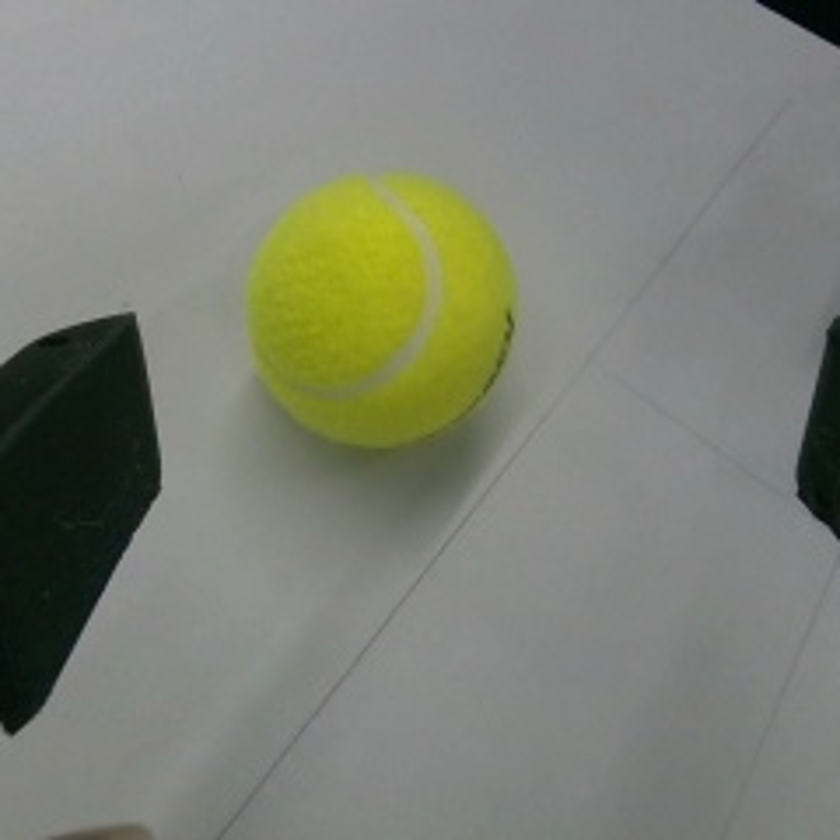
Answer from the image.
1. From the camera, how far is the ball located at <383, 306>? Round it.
16 centimeters.
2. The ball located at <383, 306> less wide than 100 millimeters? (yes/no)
Yes.
